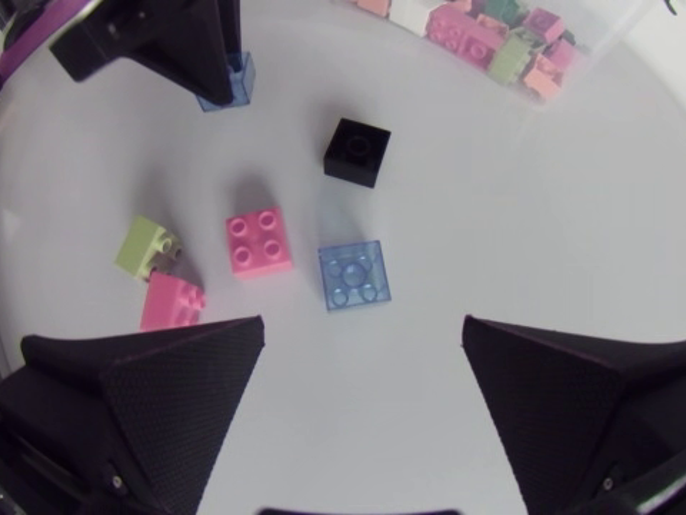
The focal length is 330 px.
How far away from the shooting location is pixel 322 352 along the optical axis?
17.0 centimetres

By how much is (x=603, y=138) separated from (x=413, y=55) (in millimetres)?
199

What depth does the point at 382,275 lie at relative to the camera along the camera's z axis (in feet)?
0.539

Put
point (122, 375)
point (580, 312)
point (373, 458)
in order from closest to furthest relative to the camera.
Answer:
1. point (122, 375)
2. point (373, 458)
3. point (580, 312)

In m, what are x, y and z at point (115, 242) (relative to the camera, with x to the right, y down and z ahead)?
(-0.156, -0.008, 0.182)

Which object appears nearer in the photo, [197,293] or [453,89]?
[197,293]

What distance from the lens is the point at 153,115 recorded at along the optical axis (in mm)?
209

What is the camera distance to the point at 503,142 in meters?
0.210

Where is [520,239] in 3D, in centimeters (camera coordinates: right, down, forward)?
(11.6, -1.1, 19.0)

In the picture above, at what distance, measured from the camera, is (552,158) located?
209 millimetres

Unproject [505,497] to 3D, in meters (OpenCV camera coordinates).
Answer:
(0.098, 0.155, 0.146)

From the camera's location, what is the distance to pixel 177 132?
8.06 inches

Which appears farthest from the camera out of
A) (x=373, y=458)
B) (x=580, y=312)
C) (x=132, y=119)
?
(x=132, y=119)

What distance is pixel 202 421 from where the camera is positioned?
6.7cm

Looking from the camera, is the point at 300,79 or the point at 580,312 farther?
the point at 300,79

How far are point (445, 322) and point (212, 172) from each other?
17.2 centimetres

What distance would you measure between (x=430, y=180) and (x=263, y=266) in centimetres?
11.6

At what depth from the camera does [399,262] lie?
7.25 inches

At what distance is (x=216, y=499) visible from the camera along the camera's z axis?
14.4cm

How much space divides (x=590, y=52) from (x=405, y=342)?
230mm

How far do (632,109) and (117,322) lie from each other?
1.760 feet
